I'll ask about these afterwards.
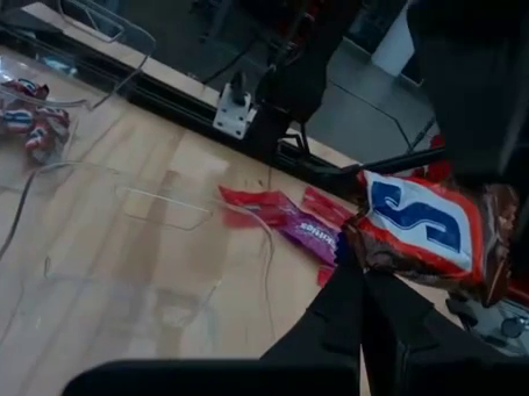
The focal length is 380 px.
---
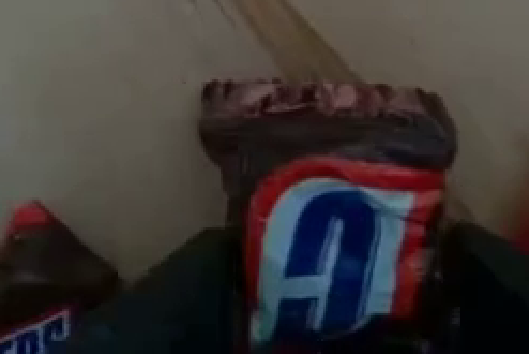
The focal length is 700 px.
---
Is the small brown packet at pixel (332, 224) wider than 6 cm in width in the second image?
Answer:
No.
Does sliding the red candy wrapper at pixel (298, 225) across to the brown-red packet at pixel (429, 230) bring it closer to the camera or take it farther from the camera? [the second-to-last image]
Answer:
Closer.
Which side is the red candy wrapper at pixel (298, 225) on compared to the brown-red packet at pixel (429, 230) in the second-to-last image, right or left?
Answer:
Left.
